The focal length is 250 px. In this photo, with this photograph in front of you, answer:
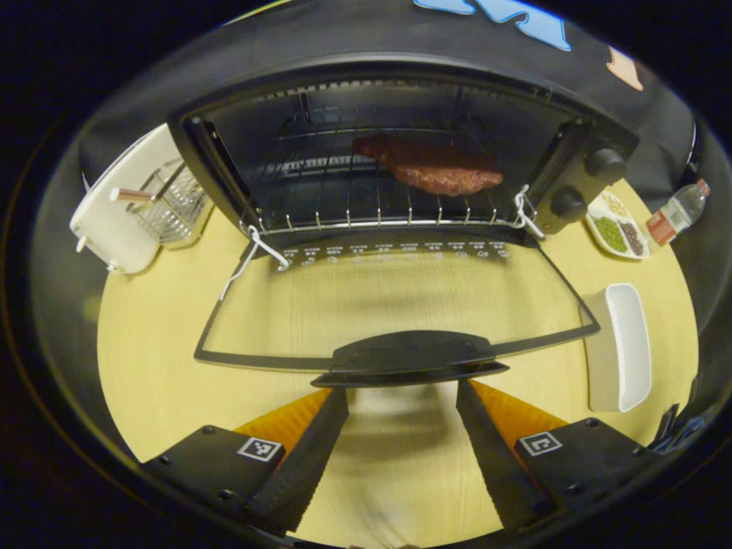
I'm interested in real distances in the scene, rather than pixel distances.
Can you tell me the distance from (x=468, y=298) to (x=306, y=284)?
0.517 ft

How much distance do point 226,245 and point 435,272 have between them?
0.817ft

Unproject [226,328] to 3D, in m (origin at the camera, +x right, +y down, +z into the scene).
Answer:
(-0.148, 0.062, 0.221)

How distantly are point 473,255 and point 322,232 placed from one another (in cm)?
15.6

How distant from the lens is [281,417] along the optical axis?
9.7 centimetres

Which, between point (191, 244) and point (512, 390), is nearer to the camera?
point (512, 390)

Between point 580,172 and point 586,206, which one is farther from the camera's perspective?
point 586,206

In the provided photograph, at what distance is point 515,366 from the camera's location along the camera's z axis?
18.2 cm

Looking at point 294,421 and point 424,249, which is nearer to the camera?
point 294,421

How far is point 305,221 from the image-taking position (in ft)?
0.728

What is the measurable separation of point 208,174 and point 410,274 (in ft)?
0.671

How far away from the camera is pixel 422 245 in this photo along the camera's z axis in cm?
23.7

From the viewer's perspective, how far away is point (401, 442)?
6.32 inches

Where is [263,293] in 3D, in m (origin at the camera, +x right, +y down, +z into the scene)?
(-0.106, 0.021, 0.236)

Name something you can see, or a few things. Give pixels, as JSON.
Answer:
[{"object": "door glass", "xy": [394, 297]}, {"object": "oven door handle", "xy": [410, 359]}]

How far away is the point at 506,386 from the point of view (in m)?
0.174

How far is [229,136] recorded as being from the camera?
12.9cm

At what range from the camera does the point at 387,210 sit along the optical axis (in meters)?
0.221
